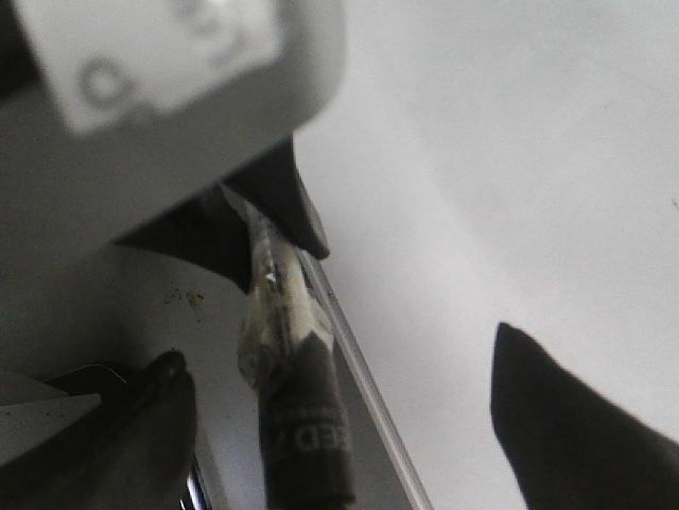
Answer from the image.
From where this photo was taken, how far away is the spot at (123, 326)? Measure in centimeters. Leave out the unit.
107.6

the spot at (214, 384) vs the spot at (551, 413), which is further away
spot at (214, 384)

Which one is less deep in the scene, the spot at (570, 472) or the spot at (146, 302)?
spot at (570, 472)

